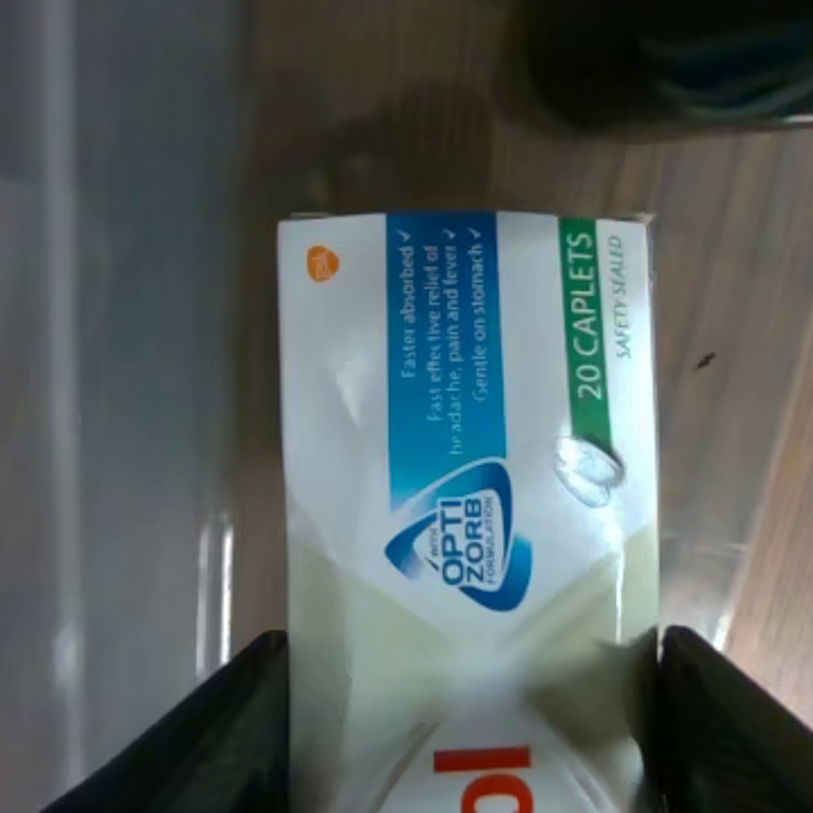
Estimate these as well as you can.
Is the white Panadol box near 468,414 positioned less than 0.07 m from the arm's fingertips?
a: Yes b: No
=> a: Yes
